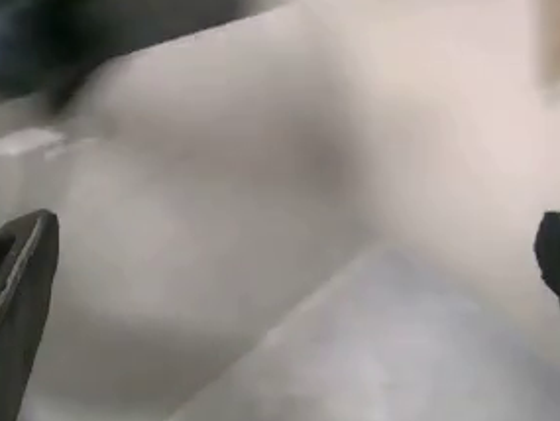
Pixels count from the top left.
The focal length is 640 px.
The picture puts the point at (421, 6) at a depth of 557 mm.
As the crow flies, the point at (456, 248) to the point at (474, 345) is 141 mm.
Along the camera's viewing axis, the point at (211, 229) is 885 mm out.
Of the point at (413, 97) and the point at (315, 331), the lower depth value goes to the point at (413, 97).
The estimated depth of the point at (242, 406) from the camera is 977 mm.
Looking through the camera, the point at (474, 345) is about 888 mm away.
The distance between the lens and the point at (456, 248) is 864 mm.
